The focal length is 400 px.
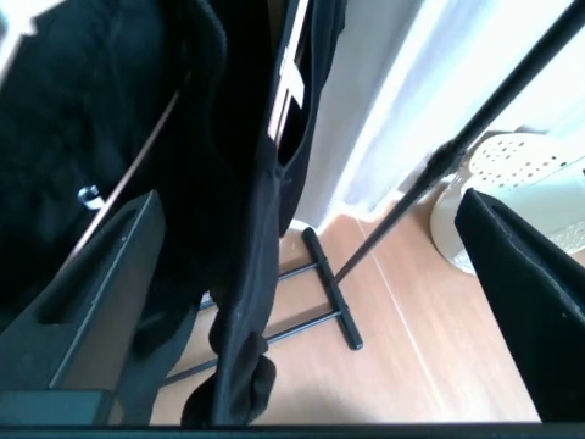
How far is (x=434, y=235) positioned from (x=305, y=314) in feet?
1.661

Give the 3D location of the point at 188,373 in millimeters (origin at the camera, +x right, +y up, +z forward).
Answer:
(-292, -433, 1099)

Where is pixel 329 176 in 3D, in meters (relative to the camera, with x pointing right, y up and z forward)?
(0.086, 0.100, 0.917)

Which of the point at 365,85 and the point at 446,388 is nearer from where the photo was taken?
the point at 365,85

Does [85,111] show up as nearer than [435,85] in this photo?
Yes

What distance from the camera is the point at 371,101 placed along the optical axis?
651 millimetres

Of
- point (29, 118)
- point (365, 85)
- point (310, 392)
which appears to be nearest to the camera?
point (29, 118)

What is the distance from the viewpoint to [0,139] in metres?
0.177

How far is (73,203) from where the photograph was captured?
0.769 ft

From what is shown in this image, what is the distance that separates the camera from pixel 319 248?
1.252 meters

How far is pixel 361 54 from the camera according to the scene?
21.75 inches

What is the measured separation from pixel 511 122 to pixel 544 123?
0.142 meters

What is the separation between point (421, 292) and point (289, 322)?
430mm

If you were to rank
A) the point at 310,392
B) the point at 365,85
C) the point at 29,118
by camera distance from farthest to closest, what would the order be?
the point at 310,392 → the point at 365,85 → the point at 29,118

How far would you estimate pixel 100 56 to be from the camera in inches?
8.64

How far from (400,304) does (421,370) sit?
198 mm

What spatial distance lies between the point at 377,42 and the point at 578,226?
0.935 meters

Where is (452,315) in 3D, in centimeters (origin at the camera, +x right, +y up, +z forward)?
(50.0, -29.9, 123.5)

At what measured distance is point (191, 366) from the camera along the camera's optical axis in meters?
1.122

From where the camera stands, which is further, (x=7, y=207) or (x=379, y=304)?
(x=379, y=304)

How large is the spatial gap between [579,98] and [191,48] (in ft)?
3.878

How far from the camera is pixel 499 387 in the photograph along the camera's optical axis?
1.166 meters

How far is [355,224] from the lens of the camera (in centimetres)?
130.9
